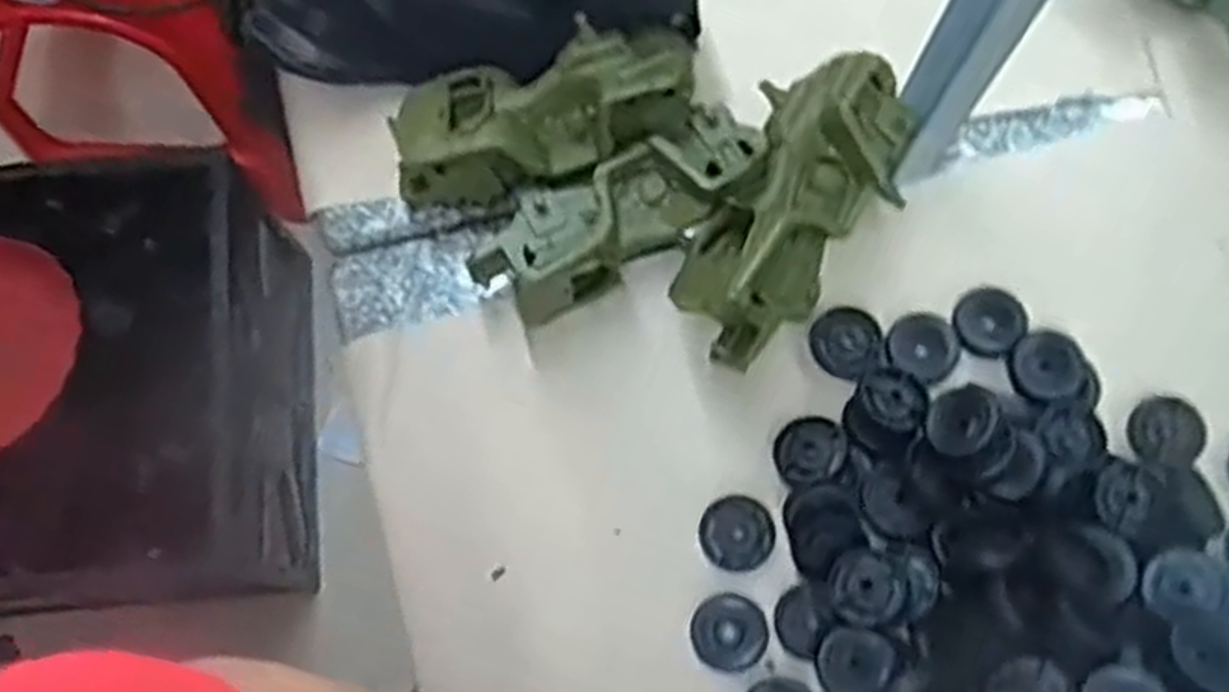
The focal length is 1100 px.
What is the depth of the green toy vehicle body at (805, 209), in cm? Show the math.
Endpoints: (874, 54), (727, 367)
Real size: about 18.9 cm
Size in pixels = sqrt((874 - 727)^2 + (367 - 54)^2) = 346 px
Distance = focal length * real size / size in pixels = 1100 * 18.9 / 346 = 60.1 cm
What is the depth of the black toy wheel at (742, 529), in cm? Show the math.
Endpoints: (737, 494), (737, 573)
Real size: about 4.6 cm
Size in pixels = 573 - 494 = 79 px
Distance = focal length * real size / size in pixels = 1100 * 4.6 / 79 = 64.1 cm
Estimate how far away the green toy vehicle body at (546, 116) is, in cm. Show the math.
Endpoints: (398, 167), (694, 61)
Real size: about 18.6 cm
Size in pixels = sqrt((694 - 398)^2 + (167 - 61)^2) = 314 px
Distance = focal length * real size / size in pixels = 1100 * 18.6 / 314 = 65.2 cm
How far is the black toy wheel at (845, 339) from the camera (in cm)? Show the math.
Endpoints: (807, 343), (883, 343)
Real size: about 4.6 cm
Size in pixels = 883 - 807 = 76 px
Distance = focal length * real size / size in pixels = 1100 * 4.6 / 76 = 66.6 cm
